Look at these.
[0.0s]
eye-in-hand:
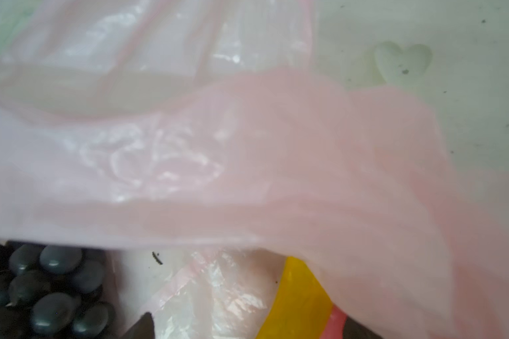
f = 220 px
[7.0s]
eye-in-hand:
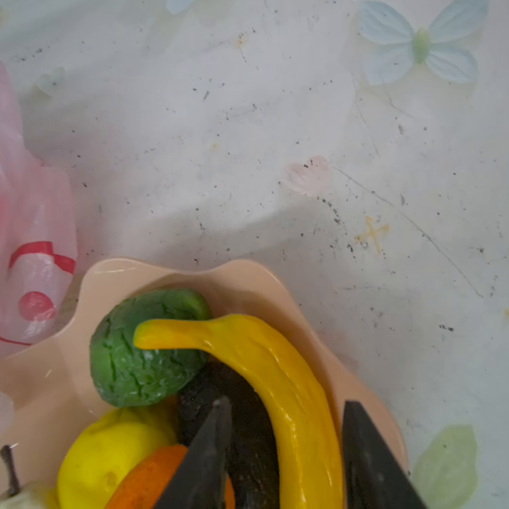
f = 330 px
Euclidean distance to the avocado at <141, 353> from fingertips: 9.5 centimetres.
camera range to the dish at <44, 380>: 20.7 centimetres.
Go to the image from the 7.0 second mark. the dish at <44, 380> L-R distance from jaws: Left by 15.0 centimetres.
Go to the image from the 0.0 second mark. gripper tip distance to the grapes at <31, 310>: 11.7 centimetres.
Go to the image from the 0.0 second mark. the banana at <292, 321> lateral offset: Right by 2.4 centimetres.
